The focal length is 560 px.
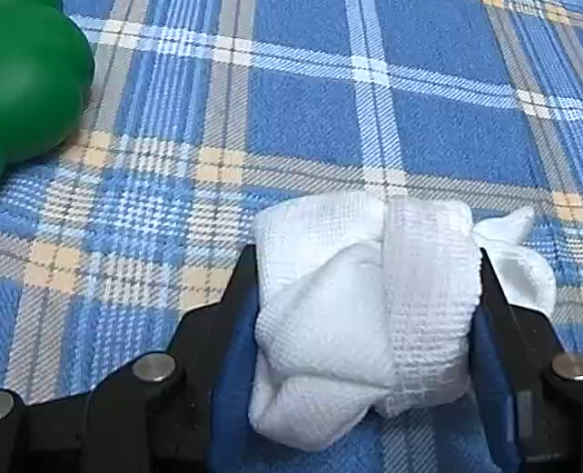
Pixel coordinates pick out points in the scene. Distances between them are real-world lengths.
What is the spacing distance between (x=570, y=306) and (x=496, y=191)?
0.146 ft

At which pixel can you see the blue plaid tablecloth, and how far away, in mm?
[289,27], 188 mm

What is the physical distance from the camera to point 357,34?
193mm

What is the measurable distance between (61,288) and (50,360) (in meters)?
0.018

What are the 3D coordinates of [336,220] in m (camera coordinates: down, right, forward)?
(-0.003, 0.009, 0.111)

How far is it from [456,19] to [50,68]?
163mm

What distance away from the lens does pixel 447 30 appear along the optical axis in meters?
0.207

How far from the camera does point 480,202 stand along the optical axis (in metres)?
0.165

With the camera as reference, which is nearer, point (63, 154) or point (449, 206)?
point (449, 206)

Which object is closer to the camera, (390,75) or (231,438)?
(231,438)

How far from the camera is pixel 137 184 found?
0.476ft

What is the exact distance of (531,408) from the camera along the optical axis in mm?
73

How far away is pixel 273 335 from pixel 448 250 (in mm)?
36

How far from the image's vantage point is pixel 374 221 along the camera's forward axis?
0.110 metres

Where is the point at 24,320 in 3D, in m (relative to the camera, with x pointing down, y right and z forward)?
(0.022, -0.063, 0.120)

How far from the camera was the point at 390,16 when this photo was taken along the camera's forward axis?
8.00 inches

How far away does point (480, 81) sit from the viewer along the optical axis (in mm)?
195

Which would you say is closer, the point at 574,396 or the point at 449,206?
the point at 574,396
